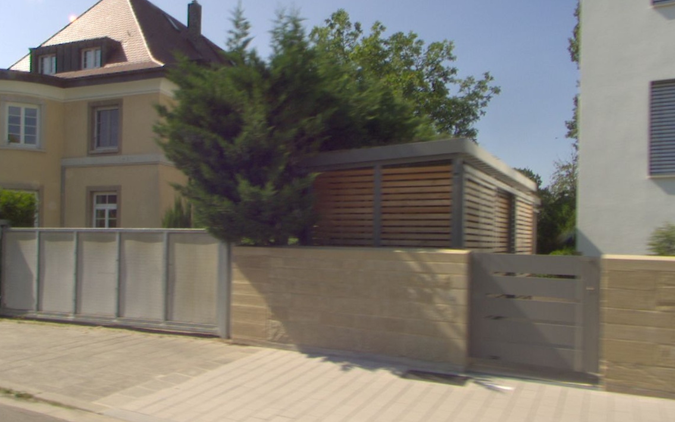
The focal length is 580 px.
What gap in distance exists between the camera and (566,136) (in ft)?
122

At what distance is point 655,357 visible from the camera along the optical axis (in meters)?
6.14

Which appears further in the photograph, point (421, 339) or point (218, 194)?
point (218, 194)

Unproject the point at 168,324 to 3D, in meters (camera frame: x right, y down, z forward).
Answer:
(-2.66, 1.71, 8.87)

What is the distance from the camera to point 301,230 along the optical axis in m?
8.06

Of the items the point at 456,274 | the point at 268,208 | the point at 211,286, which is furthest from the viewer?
the point at 211,286

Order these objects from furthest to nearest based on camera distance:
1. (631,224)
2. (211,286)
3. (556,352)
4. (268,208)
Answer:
(631,224) → (211,286) → (556,352) → (268,208)

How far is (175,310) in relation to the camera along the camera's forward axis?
890cm

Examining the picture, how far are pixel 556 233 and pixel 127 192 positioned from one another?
23.2 meters

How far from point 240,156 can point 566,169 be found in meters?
56.1

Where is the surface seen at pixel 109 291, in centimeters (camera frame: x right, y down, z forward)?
(-391, 133, 953)

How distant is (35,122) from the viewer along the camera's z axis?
2548cm

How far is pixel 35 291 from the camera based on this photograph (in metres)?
10.4

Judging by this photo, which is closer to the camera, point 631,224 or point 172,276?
point 172,276

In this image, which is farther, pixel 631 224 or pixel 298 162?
pixel 631 224

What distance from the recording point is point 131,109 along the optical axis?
67.9 ft

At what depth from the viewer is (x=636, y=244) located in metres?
11.6

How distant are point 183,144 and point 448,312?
13.4 ft

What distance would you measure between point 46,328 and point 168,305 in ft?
7.39

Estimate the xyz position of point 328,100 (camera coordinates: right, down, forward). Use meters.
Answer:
(-0.16, -1.57, 8.86)

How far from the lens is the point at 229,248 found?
8465 mm

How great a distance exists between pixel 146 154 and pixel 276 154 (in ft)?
46.0

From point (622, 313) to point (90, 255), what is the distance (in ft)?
26.1
